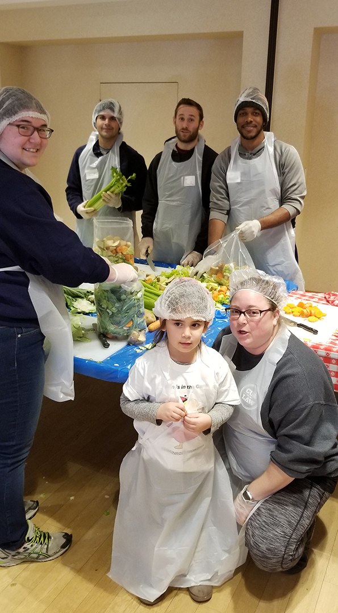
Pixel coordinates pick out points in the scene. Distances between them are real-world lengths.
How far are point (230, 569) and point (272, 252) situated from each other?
1789 millimetres

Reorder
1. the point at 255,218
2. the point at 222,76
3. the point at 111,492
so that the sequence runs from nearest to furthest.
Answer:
the point at 111,492
the point at 255,218
the point at 222,76

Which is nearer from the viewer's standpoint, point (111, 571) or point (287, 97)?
point (111, 571)

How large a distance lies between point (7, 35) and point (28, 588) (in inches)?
207

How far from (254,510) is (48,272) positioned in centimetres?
106

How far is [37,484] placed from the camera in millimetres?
2340

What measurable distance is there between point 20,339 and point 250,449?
35.6 inches

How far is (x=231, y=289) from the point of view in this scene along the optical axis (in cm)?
174

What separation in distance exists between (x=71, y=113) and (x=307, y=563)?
5.03 meters

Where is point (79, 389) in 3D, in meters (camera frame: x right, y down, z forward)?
(-0.59, 0.55, 3.26)

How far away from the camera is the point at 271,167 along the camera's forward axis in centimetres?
287

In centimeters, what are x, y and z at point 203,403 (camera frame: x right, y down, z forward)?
(11, 33, 166)

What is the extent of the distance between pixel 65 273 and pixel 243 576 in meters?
1.31

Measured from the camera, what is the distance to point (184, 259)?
124 inches

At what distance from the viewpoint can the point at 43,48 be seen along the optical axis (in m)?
5.44

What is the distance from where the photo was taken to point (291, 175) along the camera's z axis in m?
2.87

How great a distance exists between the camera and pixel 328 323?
7.09ft

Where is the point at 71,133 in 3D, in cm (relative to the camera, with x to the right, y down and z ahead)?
(-110, -195, 555)

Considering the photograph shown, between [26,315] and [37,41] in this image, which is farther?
[37,41]

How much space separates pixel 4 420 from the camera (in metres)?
1.66

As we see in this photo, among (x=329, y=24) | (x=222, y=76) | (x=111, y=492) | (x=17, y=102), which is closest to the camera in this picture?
(x=17, y=102)

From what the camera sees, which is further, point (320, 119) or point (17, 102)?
point (320, 119)

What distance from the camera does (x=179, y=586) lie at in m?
1.77
